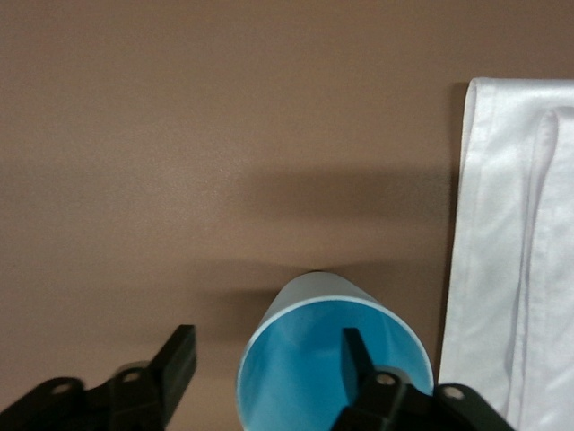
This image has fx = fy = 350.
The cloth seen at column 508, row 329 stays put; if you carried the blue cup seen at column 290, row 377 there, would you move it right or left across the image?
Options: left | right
right
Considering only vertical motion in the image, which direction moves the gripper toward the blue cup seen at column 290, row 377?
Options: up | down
down
